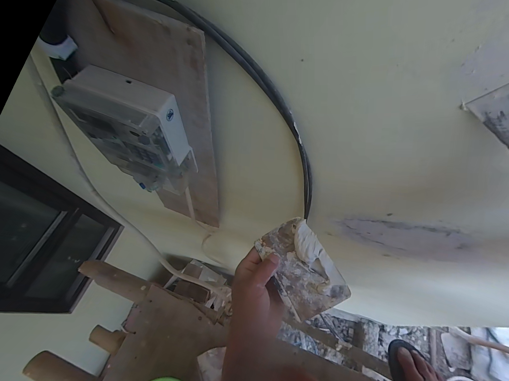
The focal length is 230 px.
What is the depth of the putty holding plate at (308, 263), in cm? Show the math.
Endpoints: (275, 228), (325, 311)
True size ≈ 12.6 cm
Size in the image = √((325 - 275)² + (311 - 228)²) = 97 px
Distance = focal length × true size / size in the image = 230 × 12.6 / 97 = 29.9 cm
